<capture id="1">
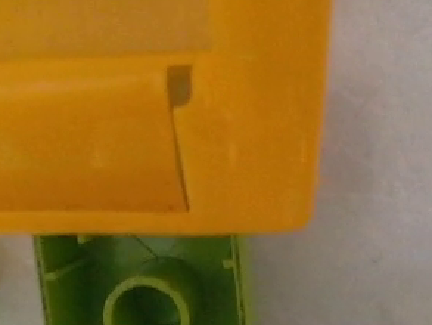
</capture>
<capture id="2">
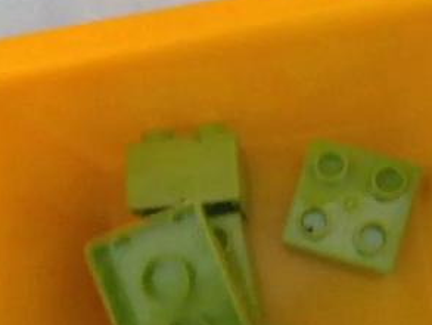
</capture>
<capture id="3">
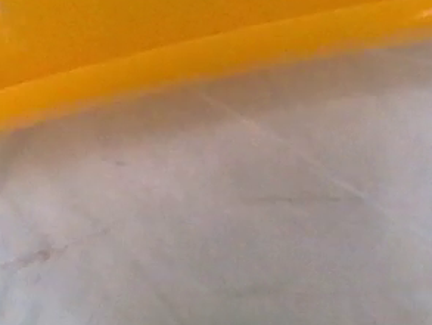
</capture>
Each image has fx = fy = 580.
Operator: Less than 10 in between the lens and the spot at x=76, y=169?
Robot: Yep
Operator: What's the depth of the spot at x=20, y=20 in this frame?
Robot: 2.6 in
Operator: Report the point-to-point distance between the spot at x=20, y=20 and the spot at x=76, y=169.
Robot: 1.9 in
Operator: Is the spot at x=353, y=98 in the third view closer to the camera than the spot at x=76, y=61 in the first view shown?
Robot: Nope
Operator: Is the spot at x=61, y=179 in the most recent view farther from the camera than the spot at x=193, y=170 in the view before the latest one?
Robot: Nope
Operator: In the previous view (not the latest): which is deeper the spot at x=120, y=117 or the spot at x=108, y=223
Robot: The spot at x=108, y=223
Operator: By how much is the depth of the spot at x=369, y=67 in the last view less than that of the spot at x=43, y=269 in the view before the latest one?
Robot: 1.4 in
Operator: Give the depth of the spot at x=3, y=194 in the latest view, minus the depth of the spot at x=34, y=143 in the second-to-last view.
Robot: -1.1 in
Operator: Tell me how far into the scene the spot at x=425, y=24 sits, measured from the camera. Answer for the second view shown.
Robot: 4.7 in
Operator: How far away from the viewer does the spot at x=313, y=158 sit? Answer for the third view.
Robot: 4.2 in
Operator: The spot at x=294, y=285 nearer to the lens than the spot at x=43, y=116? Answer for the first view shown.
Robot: Nope
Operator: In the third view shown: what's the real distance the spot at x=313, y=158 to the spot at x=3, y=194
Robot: 2.4 in
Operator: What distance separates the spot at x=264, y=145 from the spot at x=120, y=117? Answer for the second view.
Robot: 1.9 in
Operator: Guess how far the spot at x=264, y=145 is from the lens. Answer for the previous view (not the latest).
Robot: 6.9 in
